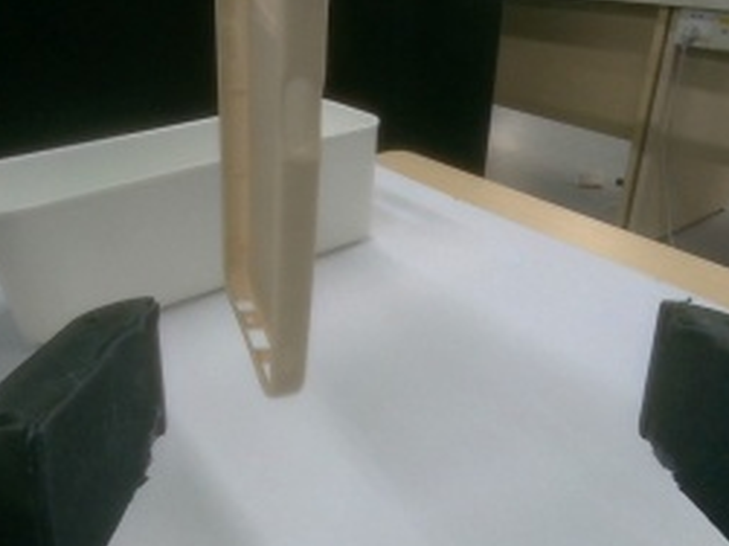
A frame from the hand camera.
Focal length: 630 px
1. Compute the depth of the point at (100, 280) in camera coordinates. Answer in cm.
Approximately 37.7 centimeters
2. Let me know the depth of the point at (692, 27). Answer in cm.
Approximately 153.5 centimeters
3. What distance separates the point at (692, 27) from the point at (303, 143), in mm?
Approximately 1680 millimeters
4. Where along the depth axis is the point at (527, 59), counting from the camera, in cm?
Approximately 192.6 centimeters
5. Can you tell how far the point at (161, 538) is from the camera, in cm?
Approximately 25.8 centimeters
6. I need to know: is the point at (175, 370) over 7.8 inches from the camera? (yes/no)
Yes
